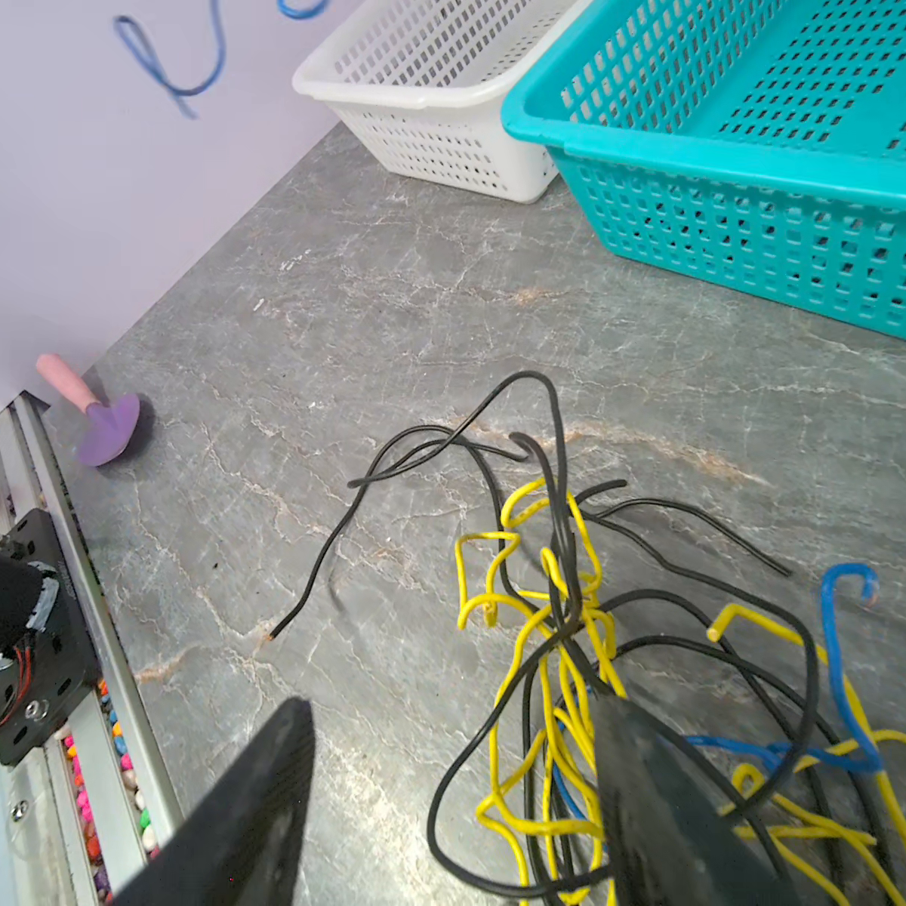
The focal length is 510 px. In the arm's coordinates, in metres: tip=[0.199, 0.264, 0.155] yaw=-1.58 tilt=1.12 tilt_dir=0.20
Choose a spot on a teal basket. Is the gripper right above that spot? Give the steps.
Teal basket: at (794, 124)
Spot straight below the gripper: (586, 773)
Offset right in the picture ≈ 0.186 m
Offset up in the picture ≈ 0.328 m
Picture right, in the arm's axes = (cos(yaw), sin(yaw)) = (cos(-1.58), sin(-1.58)) = (-0.009, -1.000)
Picture up, in the arm's axes = (-sin(yaw), cos(yaw)) = (1.000, -0.009)
Move = offset right * picture right + offset up * picture up = 0.186 * (-0.009, -1.000) + 0.328 * (1.000, -0.009) = (0.326, -0.189) m
Goal = tip + move = (0.199, 0.264) + (0.326, -0.189) = (0.525, 0.075) m
Distance to move = sqrt(0.326^2 + (-0.189)^2) = 0.377 m
Lined up (within 0.02 m)? 0.377 >= 0.02, so no
